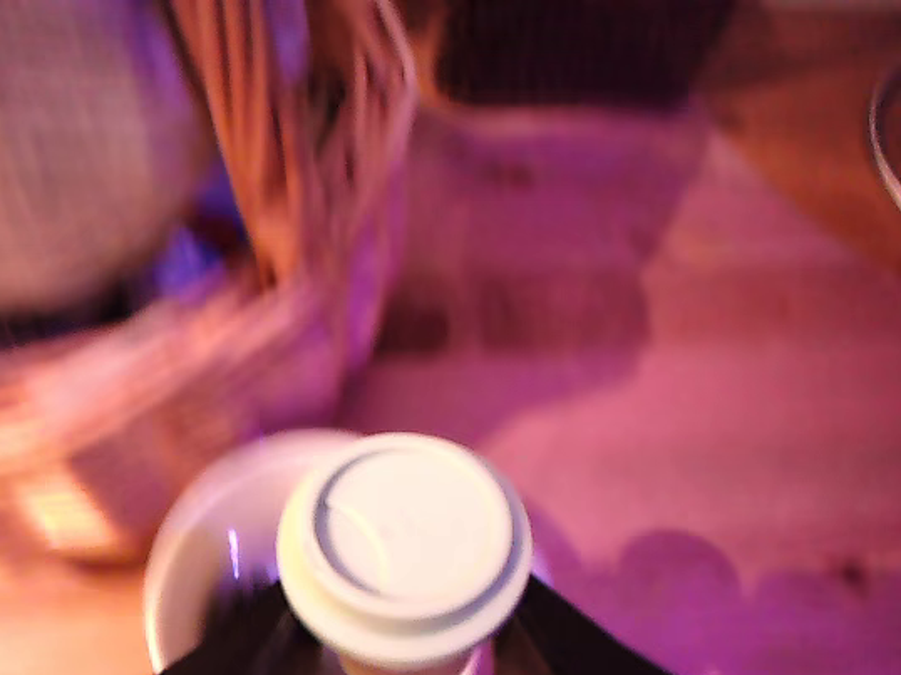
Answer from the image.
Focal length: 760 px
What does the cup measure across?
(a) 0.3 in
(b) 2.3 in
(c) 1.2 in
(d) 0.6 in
(c) 1.2 in
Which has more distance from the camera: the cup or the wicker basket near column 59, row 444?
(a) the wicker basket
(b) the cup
(a) the wicker basket
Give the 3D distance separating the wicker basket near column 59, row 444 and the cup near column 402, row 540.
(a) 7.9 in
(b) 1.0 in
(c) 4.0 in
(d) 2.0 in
(c) 4.0 in
